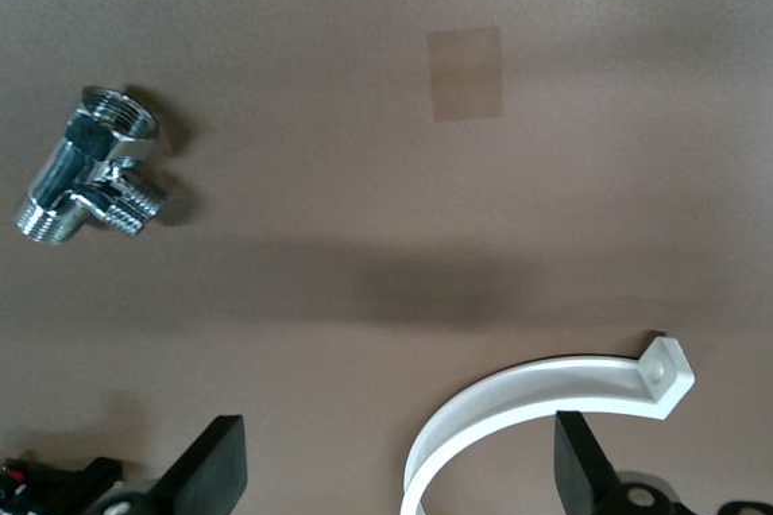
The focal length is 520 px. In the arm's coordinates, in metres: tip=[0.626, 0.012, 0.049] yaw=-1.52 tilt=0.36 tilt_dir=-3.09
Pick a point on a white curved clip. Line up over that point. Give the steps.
White curved clip: pixel (645, 387)
Spot straight below the gripper: (410, 314)
Error right in the image ≈ 0.096 m
Error up in the image ≈ -0.027 m
Image right, in the arm's axes = (cos(yaw), sin(yaw)) = (cos(-1.52), sin(-1.52)) = (0.051, -0.999)
Image up, in the arm's axes = (-sin(yaw), cos(yaw)) = (0.999, 0.051)
Move = error right · image right + error up · image up = 0.096 · (0.051, -0.999) + (-0.027) · (0.999, 0.051) = (-0.022, -0.097) m
New position = tip + move = (0.626, 0.012) + (-0.022, -0.097) = (0.604, -0.085) m
Distance to move = √((-0.022)² + (-0.097)²) = 0.099 m
Lined up before the move (within 0.02 m)? 0.099 ≥ 0.02, so no
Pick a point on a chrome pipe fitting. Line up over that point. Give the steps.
Chrome pipe fitting: pixel (91, 179)
Spot straight below the gripper: (410, 314)
Error right in the image ≈ -0.104 m
Error up in the image ≈ 0.067 m
Image right, in the arm's axes = (cos(yaw), sin(yaw)) = (cos(-1.52), sin(-1.52)) = (0.051, -0.999)
Image up, in the arm's axes = (-sin(yaw), cos(yaw)) = (0.999, 0.051)
Move = error right · image right + error up · image up = -0.104 · (0.051, -0.999) + 0.067 · (0.999, 0.051) = (0.062, 0.107) m
New position = tip + move = (0.626, 0.012) + (0.062, 0.107) = (0.688, 0.119) m
Distance to move = √(0.062² + 0.107²) = 0.124 m
Lined up before the move (within 0.02 m)? 0.124 ≥ 0.02, so no
